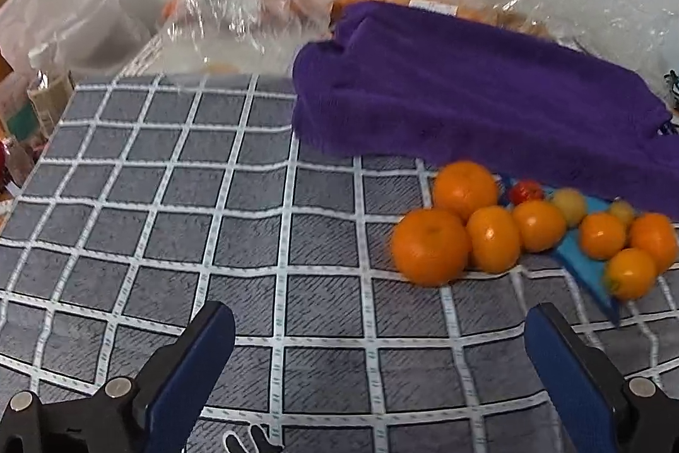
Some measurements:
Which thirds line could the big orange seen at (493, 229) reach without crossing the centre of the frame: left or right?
right
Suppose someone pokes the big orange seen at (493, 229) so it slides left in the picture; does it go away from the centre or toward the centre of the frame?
toward the centre
